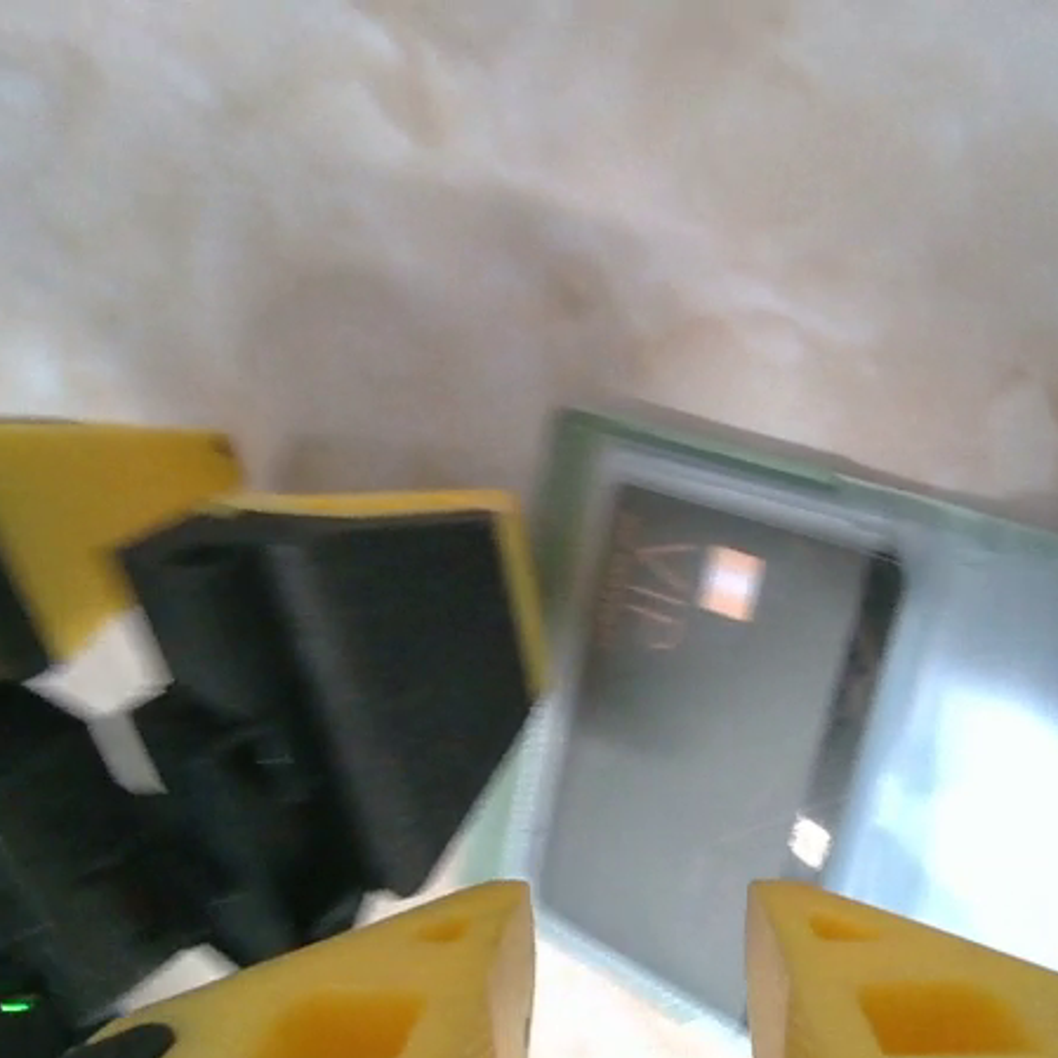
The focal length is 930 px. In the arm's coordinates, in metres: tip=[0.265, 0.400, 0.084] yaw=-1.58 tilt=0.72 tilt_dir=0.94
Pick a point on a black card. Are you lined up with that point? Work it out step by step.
Black card: at (705, 684)
Going straight down, the gripper lands at: (879, 776)
Gap right in the image ≈ -0.034 m
Gap up in the image ≈ 0.012 m
Image right, in the arm's axes = (cos(yaw), sin(yaw)) = (cos(-1.58), sin(-1.58)) = (-0.009, -1.000)
Image up, in the arm's axes = (-sin(yaw), cos(yaw)) = (1.000, -0.009)
Move = gap right × image right + gap up × image up = -0.034 × (-0.009, -1.000) + 0.012 × (1.000, -0.009) = (0.012, 0.034) m
Target = tip + move = (0.265, 0.400) + (0.012, 0.034) = (0.277, 0.434) m
Length of the move = √(0.012² + 0.034²) = 0.036 m
Lined up (within 0.02 m)? 0.036 ≥ 0.02, so no
